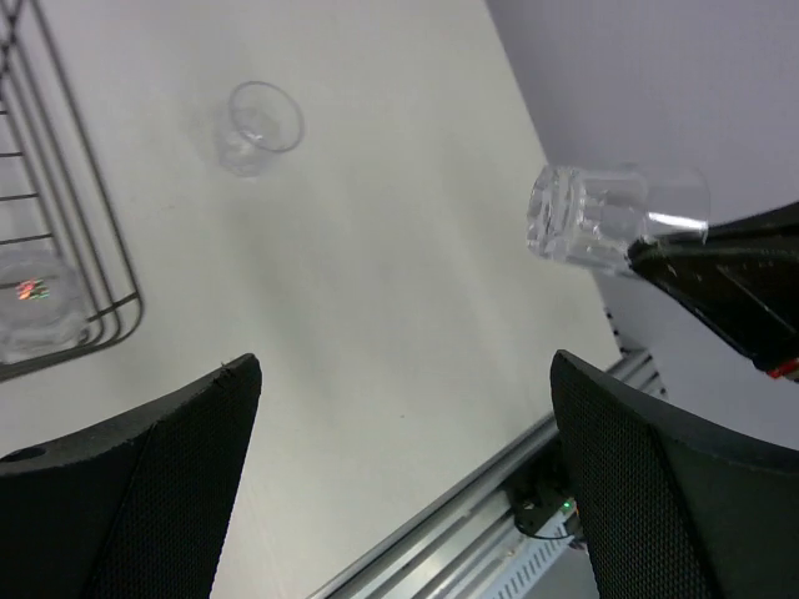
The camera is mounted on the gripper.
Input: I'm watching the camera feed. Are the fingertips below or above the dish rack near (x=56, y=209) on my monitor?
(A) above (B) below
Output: (B) below
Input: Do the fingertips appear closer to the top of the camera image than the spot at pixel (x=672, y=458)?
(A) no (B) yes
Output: (B) yes
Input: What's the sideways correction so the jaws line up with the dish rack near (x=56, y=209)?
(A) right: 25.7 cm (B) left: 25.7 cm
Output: (B) left: 25.7 cm
